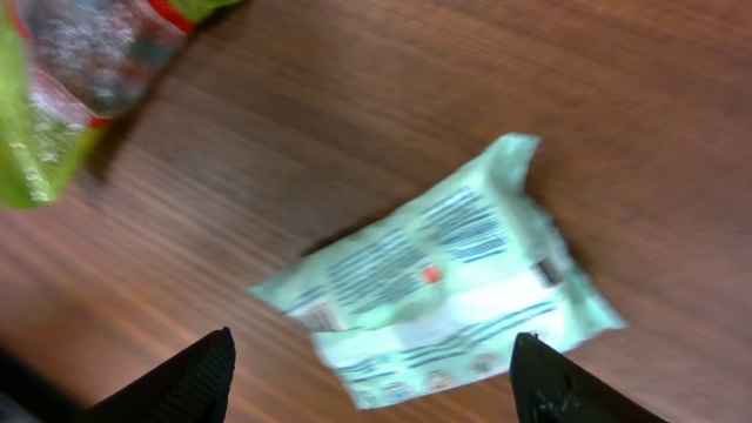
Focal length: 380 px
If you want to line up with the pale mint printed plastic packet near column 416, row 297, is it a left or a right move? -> Right
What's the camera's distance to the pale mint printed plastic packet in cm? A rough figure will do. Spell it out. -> Thirteen centimetres
